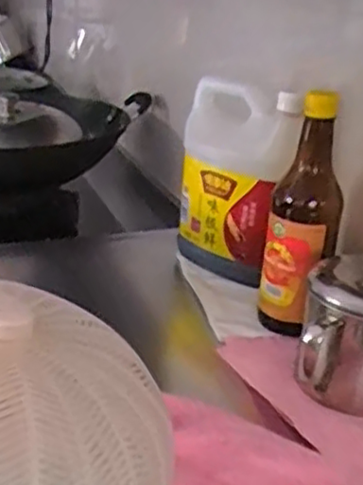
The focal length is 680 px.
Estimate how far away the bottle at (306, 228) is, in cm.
65.4
